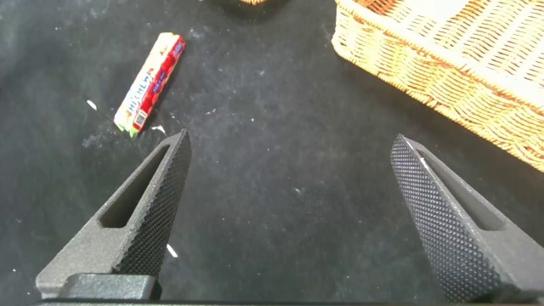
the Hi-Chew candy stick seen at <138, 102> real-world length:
131 millimetres
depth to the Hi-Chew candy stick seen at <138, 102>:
311 millimetres
